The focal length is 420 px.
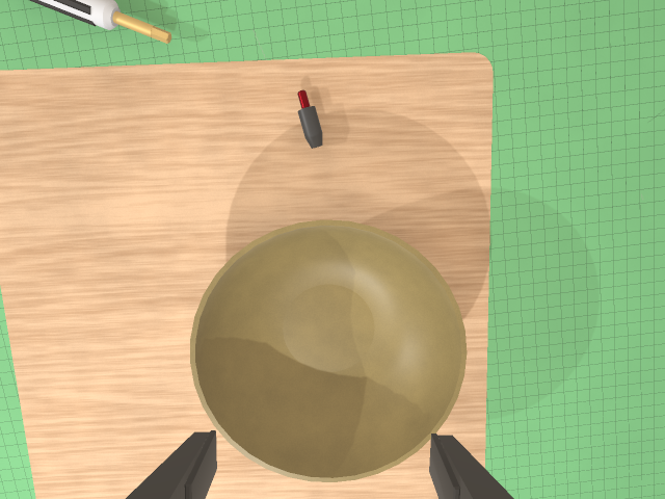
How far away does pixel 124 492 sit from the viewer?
307 millimetres

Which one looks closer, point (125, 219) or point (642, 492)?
point (125, 219)

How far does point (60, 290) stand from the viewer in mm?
283

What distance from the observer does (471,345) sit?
0.292 m

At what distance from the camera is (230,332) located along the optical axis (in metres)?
0.267

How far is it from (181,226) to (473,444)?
0.832ft

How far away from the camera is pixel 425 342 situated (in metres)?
0.269

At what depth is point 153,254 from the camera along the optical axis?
0.917 ft

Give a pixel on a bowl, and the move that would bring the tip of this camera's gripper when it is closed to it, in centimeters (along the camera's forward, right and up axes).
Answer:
(327, 350), offset (14.4, 0.0, -0.1)

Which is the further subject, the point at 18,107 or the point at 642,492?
the point at 642,492

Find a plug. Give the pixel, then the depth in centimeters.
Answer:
(310, 122), 25.6 centimeters

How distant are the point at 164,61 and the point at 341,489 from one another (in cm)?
31.3

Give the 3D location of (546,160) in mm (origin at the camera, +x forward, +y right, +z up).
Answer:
(273, 137, 57)

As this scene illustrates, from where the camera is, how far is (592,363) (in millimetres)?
295

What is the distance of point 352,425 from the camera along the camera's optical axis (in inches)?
10.93

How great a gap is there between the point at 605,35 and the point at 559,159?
0.078m

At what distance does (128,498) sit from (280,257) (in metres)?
0.168

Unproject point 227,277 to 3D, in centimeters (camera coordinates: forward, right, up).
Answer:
(24.2, -6.0, -1.6)
